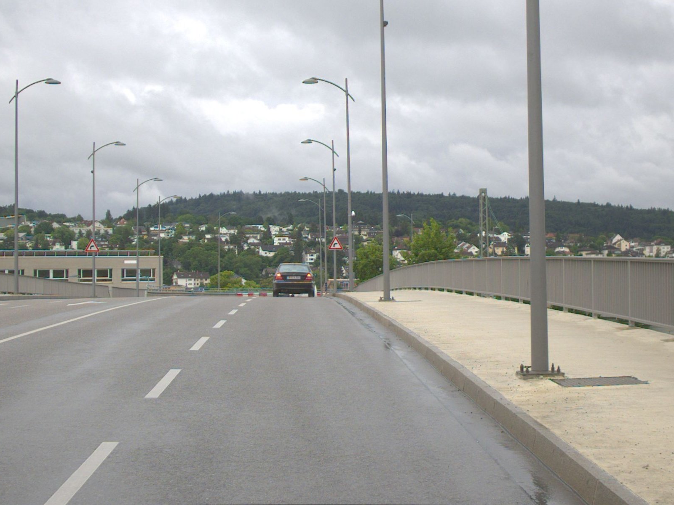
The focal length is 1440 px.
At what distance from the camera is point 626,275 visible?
21339 mm

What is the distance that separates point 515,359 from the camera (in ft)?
48.9

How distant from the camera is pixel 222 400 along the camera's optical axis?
12.1 metres

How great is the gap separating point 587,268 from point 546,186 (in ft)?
35.2

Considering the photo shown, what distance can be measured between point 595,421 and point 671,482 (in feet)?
7.67

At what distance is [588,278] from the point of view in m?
24.2

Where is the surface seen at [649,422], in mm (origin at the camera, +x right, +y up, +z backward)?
(1959, -1060, -9080)

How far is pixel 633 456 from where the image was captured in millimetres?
7596

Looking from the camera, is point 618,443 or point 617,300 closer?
point 618,443

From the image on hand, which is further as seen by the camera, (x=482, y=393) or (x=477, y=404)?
(x=482, y=393)

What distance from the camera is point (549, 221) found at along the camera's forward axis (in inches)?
541

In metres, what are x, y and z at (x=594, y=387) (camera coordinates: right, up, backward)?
(2.03, -1.06, -11.43)

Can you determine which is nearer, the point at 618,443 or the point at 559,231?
the point at 618,443

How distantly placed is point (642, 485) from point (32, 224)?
52.6 meters

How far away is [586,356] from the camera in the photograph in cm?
1515

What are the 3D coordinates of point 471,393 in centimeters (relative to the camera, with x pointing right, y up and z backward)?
(120, -126, -1295)

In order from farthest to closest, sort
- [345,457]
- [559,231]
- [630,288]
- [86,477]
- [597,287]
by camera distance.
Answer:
[597,287]
[630,288]
[559,231]
[345,457]
[86,477]

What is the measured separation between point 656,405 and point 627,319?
1121 centimetres

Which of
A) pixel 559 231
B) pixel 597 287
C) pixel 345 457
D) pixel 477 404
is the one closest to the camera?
pixel 345 457

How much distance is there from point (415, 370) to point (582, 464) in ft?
24.9

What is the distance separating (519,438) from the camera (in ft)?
31.4

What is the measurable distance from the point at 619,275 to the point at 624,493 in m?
14.9

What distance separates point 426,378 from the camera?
1493cm
